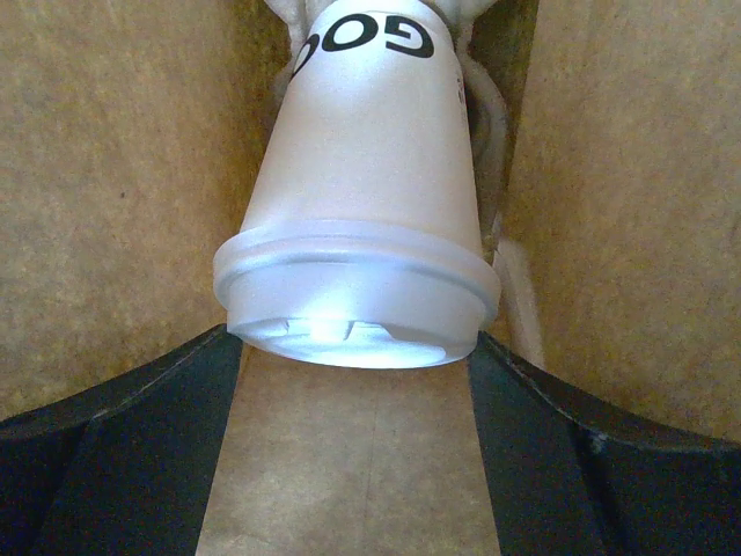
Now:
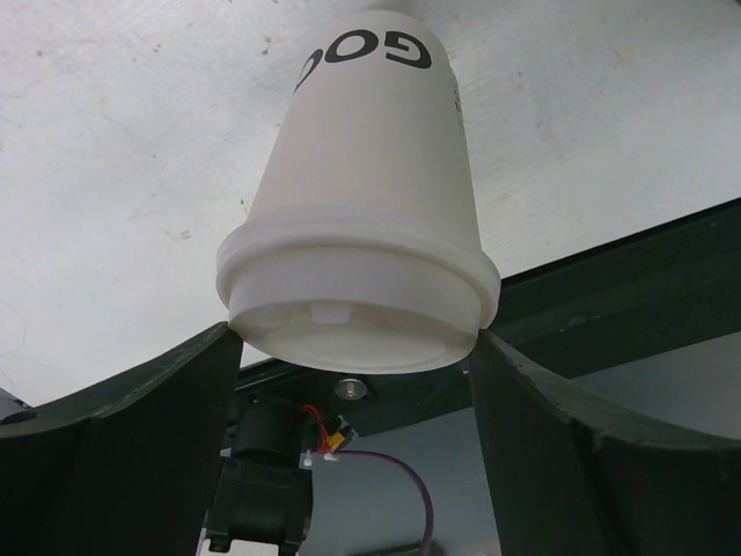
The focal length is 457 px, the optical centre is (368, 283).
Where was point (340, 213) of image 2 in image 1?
moved
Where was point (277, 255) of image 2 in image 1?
moved
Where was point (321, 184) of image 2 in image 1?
moved
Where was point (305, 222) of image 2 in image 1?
moved
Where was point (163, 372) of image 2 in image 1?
on the gripper
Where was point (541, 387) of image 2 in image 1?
on the gripper
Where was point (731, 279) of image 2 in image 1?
out of view
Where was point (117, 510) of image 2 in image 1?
on the gripper
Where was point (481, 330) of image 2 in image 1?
on the gripper
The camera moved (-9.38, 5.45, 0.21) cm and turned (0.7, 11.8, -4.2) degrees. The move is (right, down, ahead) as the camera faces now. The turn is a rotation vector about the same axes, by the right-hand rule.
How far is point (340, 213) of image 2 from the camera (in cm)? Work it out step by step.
Same point in image 1: it moved, so can't triangulate
Depth ~ 10.3 cm
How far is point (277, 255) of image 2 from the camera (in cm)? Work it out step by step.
Same point in image 1: it moved, so can't triangulate
Depth ~ 10.8 cm
